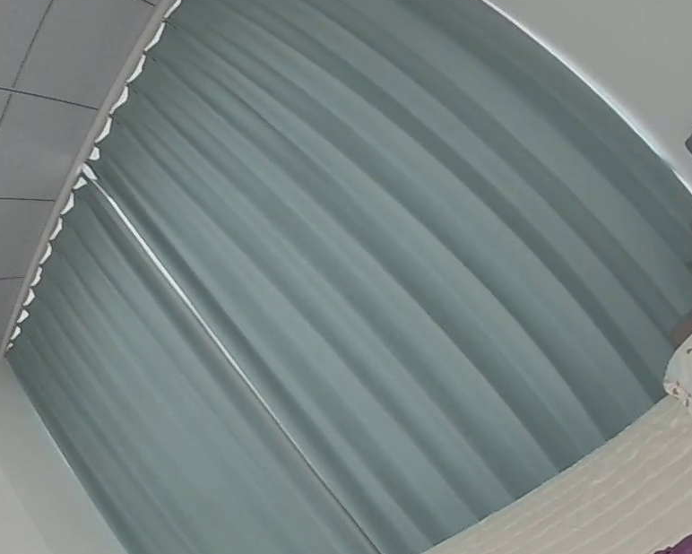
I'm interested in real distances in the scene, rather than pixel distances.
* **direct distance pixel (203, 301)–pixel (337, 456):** 3 feet.
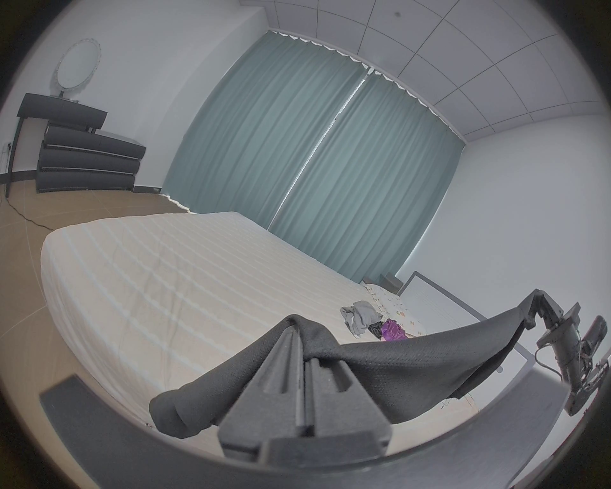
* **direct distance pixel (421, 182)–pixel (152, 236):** 8 feet.
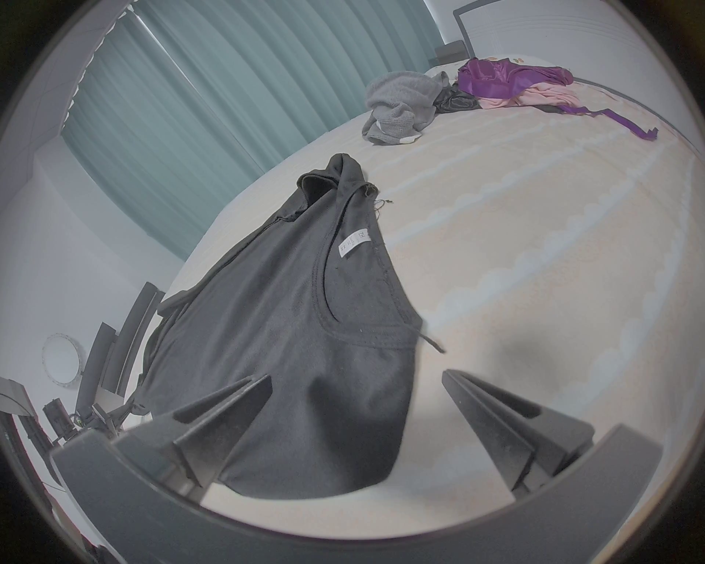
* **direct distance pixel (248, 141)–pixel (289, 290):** 5 feet.
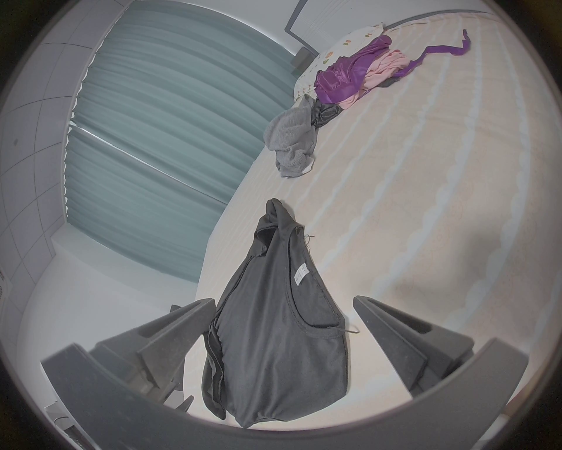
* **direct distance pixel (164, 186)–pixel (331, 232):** 6 feet.
